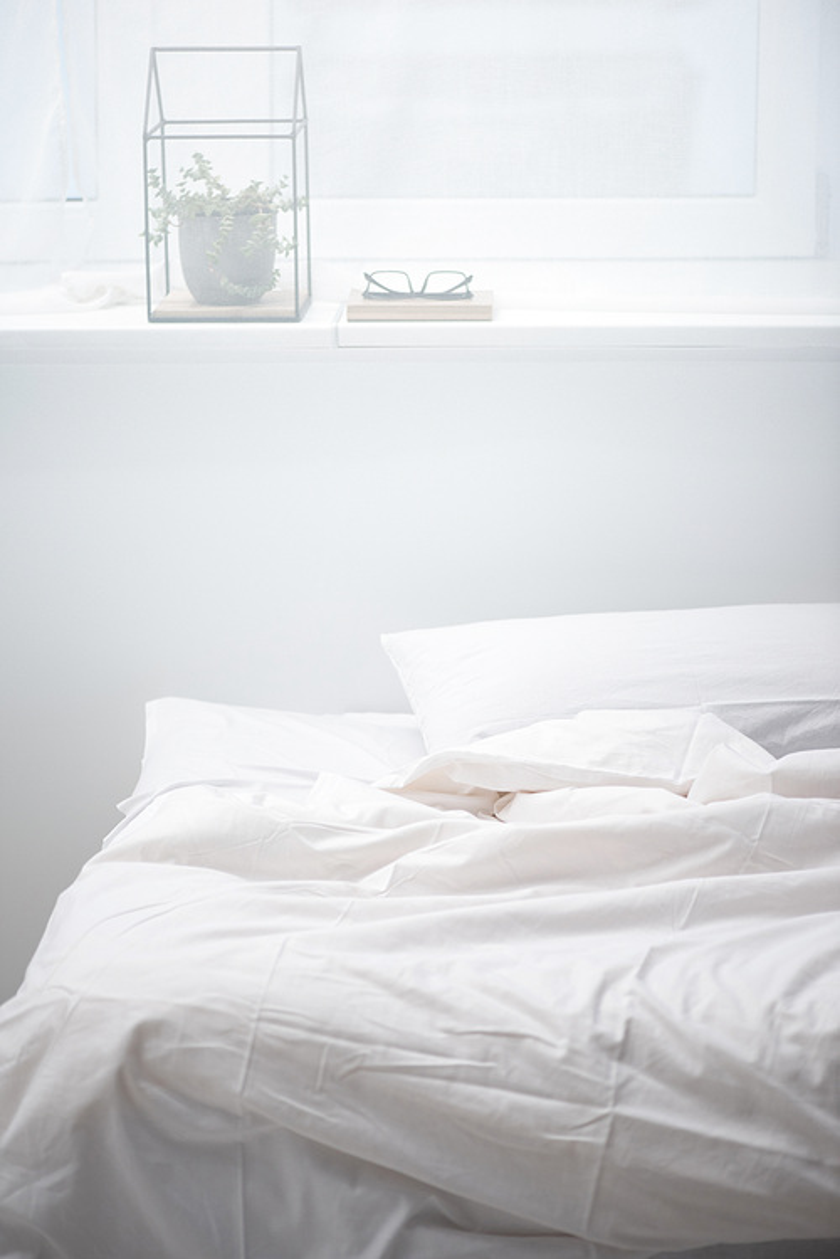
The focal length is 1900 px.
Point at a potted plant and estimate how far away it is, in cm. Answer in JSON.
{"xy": [220, 232], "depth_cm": 238.7}
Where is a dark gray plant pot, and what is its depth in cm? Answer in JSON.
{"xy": [229, 263], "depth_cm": 240.8}
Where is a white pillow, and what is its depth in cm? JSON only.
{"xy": [264, 748], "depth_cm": 238.8}
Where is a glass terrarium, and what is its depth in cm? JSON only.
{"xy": [227, 185], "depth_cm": 245.8}
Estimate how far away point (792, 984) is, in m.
1.762
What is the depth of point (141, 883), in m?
1.947
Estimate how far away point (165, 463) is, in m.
2.600
